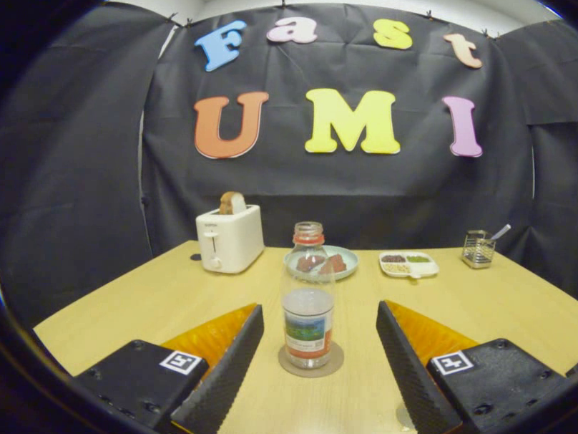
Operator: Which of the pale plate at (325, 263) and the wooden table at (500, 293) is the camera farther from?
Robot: the wooden table
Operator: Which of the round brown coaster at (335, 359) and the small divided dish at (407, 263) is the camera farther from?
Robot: the small divided dish
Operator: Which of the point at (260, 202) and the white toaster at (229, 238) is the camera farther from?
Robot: the point at (260, 202)
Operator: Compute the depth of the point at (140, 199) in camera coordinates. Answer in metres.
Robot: 0.828 m
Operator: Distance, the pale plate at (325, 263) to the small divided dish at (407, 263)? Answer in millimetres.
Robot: 395 mm
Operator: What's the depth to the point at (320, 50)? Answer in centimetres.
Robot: 69.2 cm
